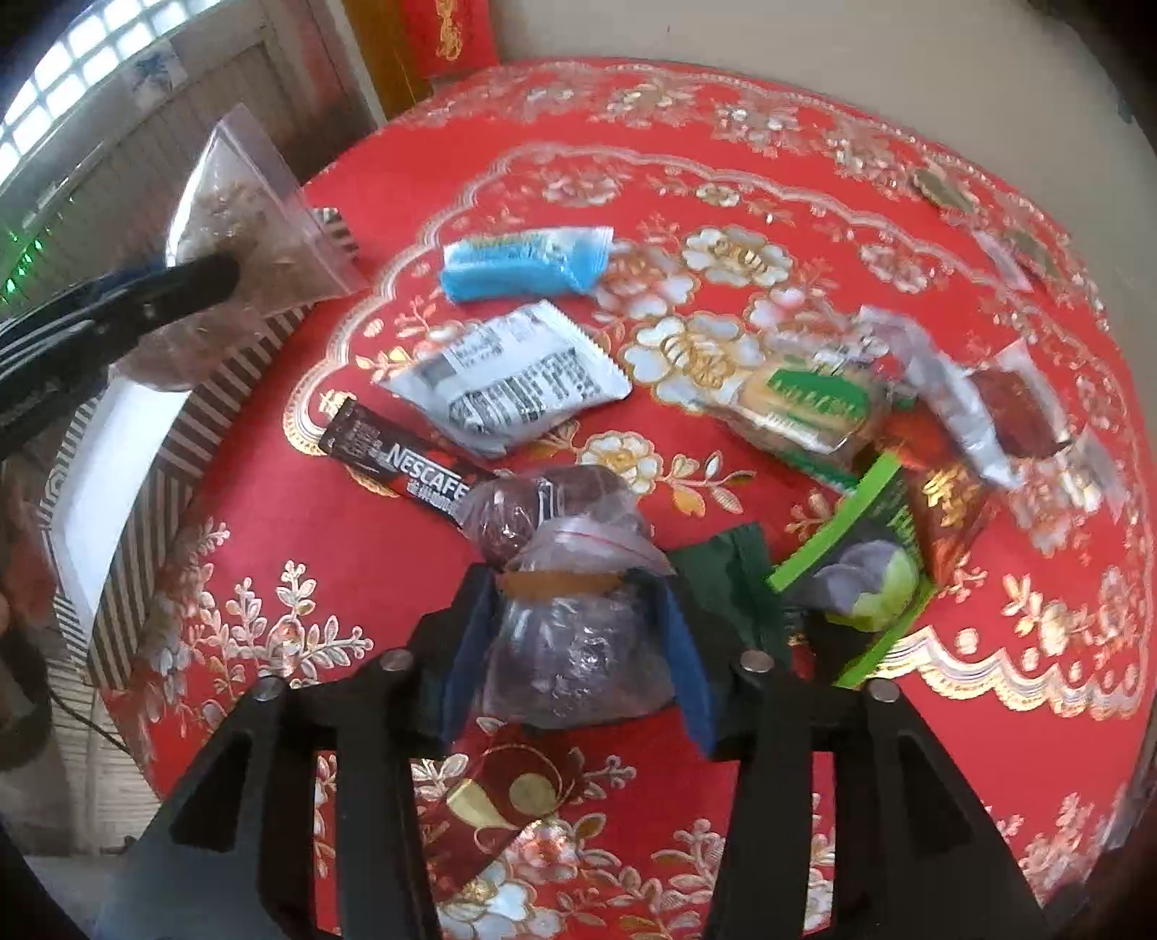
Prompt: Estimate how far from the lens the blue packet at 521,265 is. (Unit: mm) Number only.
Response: 184

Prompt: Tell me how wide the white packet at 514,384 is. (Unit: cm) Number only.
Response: 7.1

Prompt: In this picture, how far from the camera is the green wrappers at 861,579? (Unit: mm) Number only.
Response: 103

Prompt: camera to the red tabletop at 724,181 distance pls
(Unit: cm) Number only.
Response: 23.5

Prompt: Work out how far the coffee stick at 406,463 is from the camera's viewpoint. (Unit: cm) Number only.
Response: 16.2

